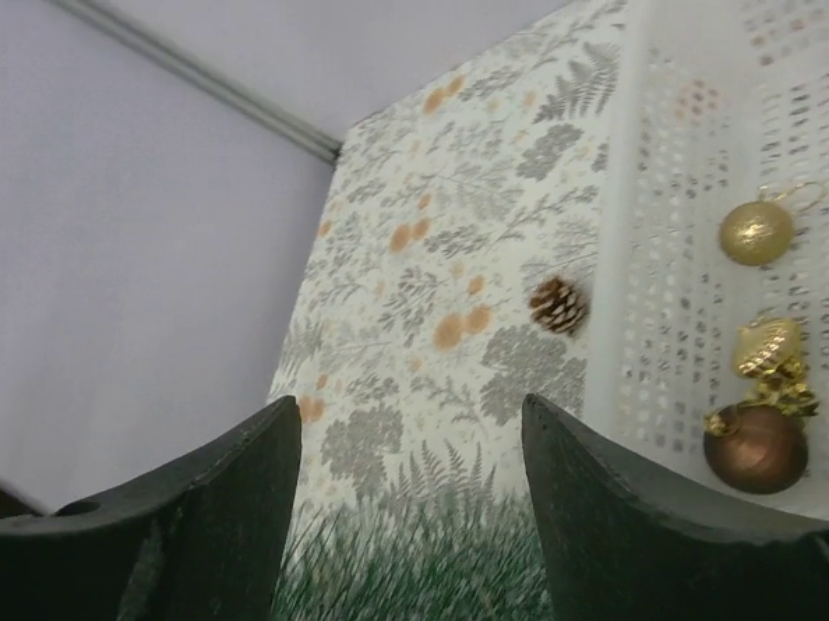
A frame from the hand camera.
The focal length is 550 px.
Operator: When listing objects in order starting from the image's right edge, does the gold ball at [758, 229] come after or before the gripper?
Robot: before
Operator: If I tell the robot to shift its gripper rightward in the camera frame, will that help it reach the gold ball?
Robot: yes
